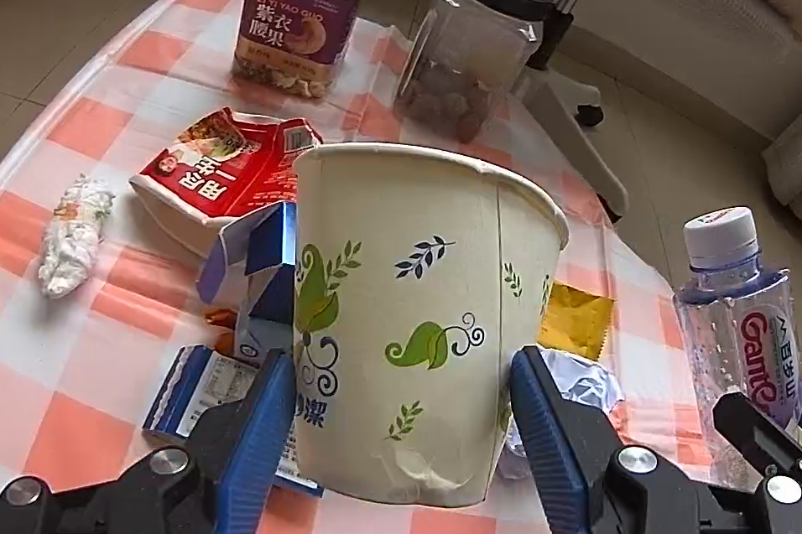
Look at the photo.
Q: What does the paper cup @ (425,252) measure across? No need to be exact.
A: 57 mm.
Q: Could you estimate how far the paper cup @ (425,252) is from the camera? No need to be exact.
A: 105 mm.
Q: Guess how far the yellow wrapper @ (575,324) is from the lens. No need to be exact.
A: 384 mm.
